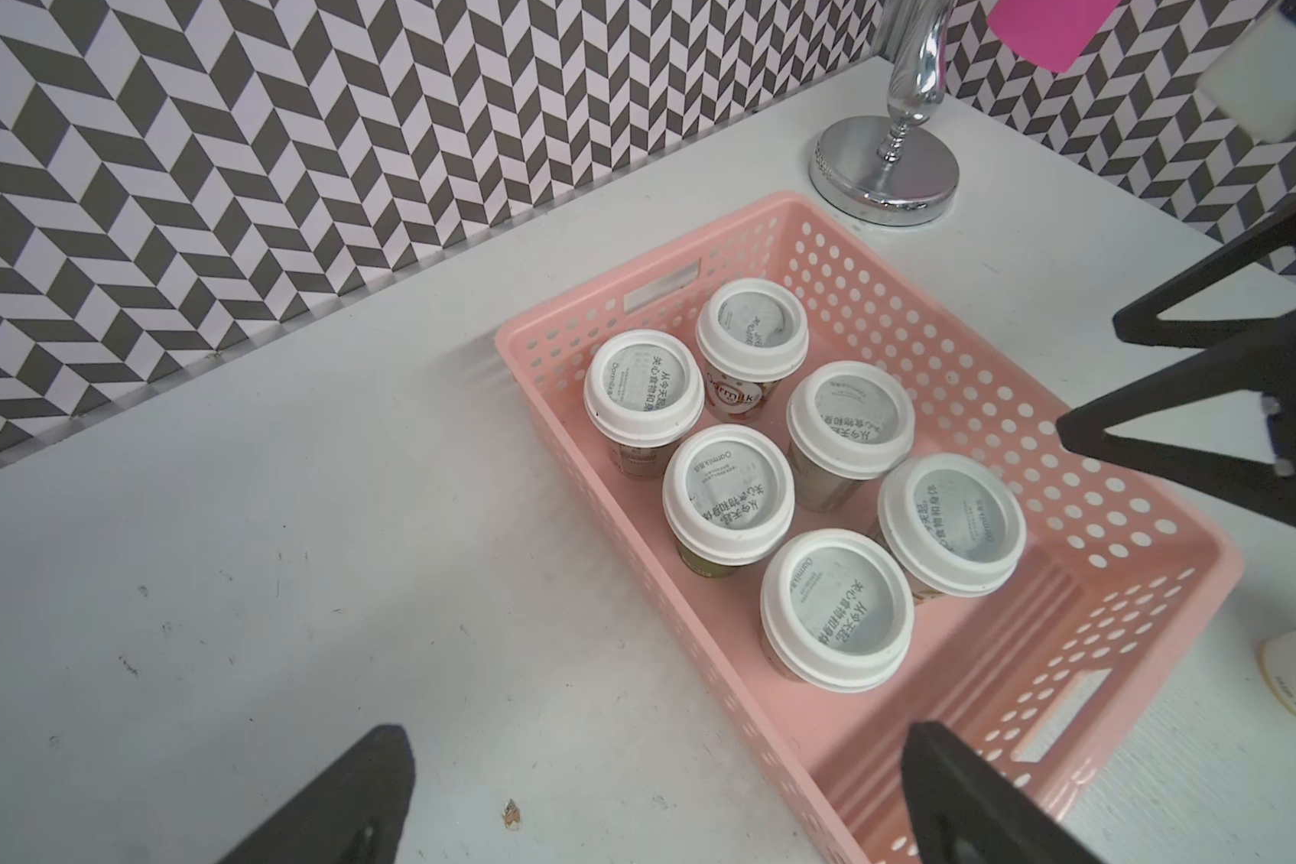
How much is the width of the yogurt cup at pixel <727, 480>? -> 2.8 inches
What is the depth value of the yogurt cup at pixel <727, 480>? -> 11.1 inches
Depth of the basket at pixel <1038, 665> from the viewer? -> 11.6 inches
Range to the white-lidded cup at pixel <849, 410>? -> 12.3 inches
